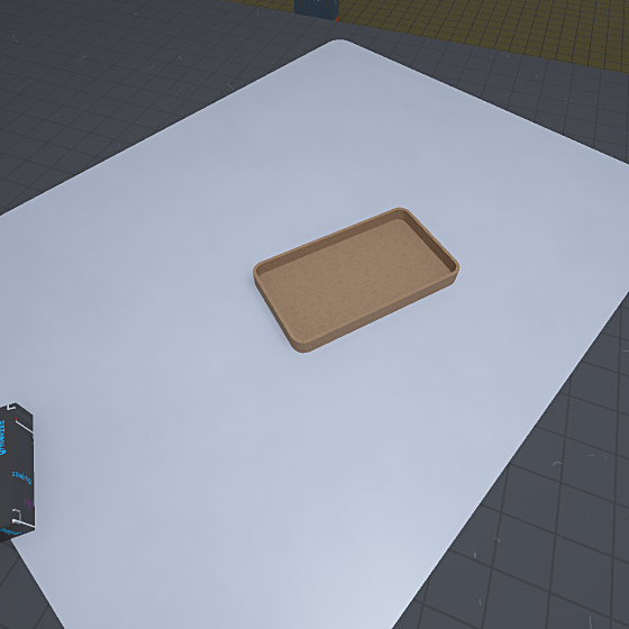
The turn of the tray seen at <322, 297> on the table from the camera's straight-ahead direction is 62°.
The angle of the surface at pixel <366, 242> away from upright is 90°.
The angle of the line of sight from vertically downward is 34°.
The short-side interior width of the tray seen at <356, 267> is 2.5 in.
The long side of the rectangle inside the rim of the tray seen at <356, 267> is 4.6 in.
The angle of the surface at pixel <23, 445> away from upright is 0°.
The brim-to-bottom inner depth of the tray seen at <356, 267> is 0.4 in.
